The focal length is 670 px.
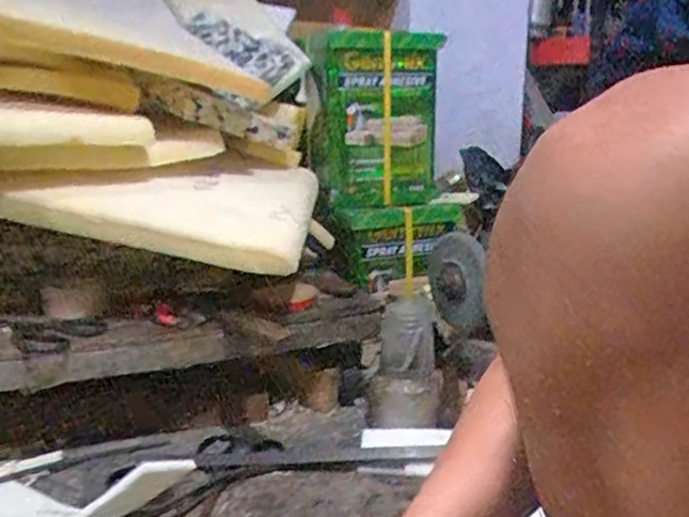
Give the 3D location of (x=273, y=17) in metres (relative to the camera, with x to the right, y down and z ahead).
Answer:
(-0.163, -0.557, 1.553)

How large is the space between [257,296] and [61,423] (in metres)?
0.341

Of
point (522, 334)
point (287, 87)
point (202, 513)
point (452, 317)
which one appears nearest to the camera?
point (522, 334)

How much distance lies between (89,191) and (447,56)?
1.063 meters

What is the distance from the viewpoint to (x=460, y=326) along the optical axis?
1.265m

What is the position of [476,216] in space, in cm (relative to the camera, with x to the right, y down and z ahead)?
(28.0, -8.9, 141.9)

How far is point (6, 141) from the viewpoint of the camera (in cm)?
83.5

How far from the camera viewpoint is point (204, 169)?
3.584 feet

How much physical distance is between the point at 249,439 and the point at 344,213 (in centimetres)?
49.8

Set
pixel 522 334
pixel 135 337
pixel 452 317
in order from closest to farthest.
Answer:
pixel 522 334 < pixel 135 337 < pixel 452 317

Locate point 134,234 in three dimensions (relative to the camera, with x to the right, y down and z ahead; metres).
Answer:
(-0.292, -0.033, 0.932)

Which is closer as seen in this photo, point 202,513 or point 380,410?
point 202,513

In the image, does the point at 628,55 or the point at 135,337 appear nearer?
the point at 135,337

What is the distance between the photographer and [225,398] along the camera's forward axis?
3.473 feet

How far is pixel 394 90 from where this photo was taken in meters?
1.366

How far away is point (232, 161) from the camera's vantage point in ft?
3.766

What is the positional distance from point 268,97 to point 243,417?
659mm

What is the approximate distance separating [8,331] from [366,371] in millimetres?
588

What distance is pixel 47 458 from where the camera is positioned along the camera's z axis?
0.928m

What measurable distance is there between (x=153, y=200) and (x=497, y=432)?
2.424ft

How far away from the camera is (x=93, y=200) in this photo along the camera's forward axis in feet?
3.057

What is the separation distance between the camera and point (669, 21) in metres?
1.726

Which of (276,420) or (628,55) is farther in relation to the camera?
(628,55)
